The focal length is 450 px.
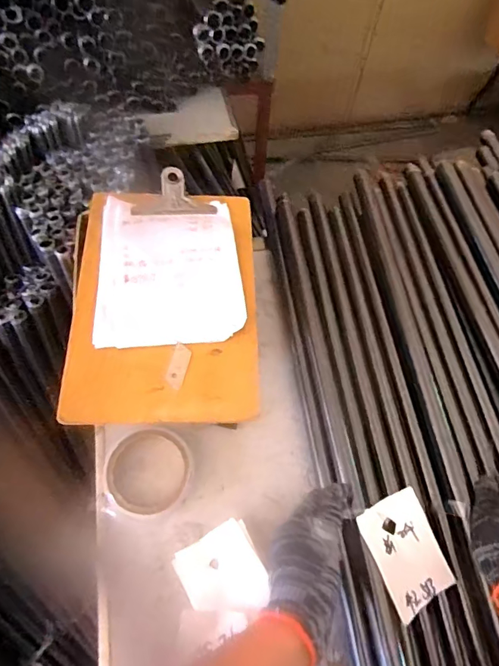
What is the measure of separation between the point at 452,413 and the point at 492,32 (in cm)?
167.9

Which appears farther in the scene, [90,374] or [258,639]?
[90,374]

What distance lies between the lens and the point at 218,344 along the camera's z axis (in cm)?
45.8

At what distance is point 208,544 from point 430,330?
1.270ft

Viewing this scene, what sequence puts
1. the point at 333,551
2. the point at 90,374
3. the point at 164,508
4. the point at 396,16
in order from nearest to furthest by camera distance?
the point at 333,551 → the point at 90,374 → the point at 164,508 → the point at 396,16

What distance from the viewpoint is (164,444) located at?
0.523 metres

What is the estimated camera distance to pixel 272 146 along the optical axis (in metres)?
1.701

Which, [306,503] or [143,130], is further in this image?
[143,130]

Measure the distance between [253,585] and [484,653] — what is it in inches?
9.07

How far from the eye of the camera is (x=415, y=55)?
1710 mm

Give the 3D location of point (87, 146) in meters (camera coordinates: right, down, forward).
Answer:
(-0.252, -0.291, 0.697)

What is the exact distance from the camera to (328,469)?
1.605 ft

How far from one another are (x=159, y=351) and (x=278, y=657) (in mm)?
277

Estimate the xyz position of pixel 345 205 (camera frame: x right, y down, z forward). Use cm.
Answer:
(14.9, -19.9, 70.0)

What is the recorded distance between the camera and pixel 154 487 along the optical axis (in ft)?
1.622

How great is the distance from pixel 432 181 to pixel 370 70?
4.394ft

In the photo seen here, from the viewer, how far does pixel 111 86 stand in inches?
29.71

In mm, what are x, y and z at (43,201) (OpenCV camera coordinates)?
(-303, -193, 657)

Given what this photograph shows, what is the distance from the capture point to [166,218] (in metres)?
0.540

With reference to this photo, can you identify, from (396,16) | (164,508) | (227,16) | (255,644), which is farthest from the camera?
(396,16)

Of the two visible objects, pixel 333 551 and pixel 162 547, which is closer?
pixel 333 551

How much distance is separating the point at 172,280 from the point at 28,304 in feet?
0.915

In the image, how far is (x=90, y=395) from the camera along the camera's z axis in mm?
426
